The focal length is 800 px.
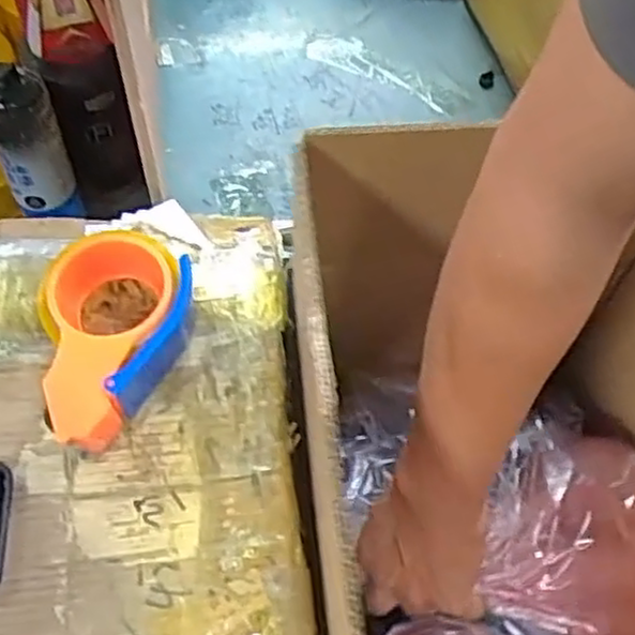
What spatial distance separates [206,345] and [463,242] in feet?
0.78

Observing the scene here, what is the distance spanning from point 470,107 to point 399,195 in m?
0.32

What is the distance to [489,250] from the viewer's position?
0.38 metres

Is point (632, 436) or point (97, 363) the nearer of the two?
point (97, 363)

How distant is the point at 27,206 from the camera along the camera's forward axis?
2.231 feet

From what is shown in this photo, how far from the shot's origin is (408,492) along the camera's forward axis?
0.51 m

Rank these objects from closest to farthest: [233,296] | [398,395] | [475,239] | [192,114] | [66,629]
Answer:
[475,239]
[66,629]
[233,296]
[398,395]
[192,114]

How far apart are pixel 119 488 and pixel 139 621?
0.08 m

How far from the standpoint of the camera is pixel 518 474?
24.29 inches

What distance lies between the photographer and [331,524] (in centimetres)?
61.7

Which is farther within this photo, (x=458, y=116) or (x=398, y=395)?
(x=458, y=116)

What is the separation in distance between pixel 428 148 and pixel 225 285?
182 mm

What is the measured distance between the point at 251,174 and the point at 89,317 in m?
0.25

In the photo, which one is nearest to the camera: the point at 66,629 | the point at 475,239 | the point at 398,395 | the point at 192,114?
the point at 475,239

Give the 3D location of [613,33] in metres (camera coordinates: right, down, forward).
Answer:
(0.111, -0.106, 0.290)

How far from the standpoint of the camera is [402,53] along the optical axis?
0.85 m

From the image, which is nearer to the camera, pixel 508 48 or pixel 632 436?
pixel 632 436

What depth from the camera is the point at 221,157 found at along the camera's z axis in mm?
775

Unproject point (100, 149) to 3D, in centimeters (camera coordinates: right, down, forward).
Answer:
(-18.7, -14.5, 68.6)

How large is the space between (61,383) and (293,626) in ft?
0.66

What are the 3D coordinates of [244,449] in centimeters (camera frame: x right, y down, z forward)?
(-4.8, 8.7, 53.6)

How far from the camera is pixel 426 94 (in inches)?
32.75

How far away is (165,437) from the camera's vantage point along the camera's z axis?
0.54 m
